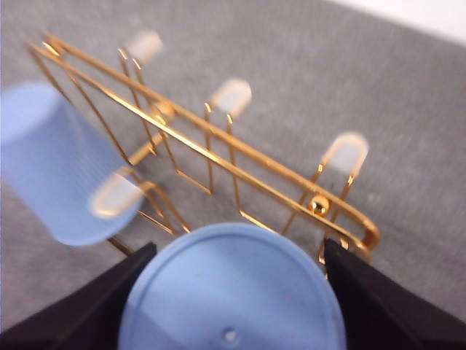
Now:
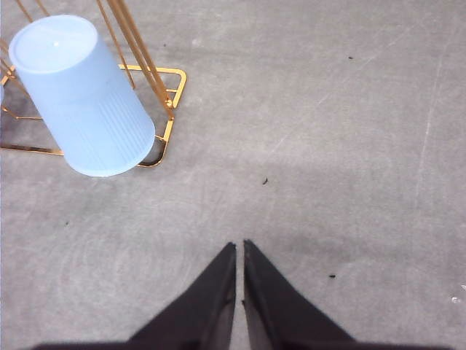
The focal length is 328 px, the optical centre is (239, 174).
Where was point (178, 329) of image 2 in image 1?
on the gripper
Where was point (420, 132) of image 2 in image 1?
out of view
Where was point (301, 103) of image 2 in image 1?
out of view
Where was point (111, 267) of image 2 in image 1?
out of view
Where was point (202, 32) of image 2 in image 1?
[385, 187]
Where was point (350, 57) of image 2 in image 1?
out of view
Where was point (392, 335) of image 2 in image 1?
out of view
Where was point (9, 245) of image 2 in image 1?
out of view
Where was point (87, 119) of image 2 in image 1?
out of view
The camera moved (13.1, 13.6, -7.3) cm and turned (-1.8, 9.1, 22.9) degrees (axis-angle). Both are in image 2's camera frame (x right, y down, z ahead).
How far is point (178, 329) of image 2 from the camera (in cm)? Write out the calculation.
Match in image 1: it moves with the camera, so can't triangulate
Depth by eye ~ 7.0 cm
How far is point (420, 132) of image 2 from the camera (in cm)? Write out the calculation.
Match in image 1: out of view, so can't triangulate
Depth by eye ~ 32.8 cm
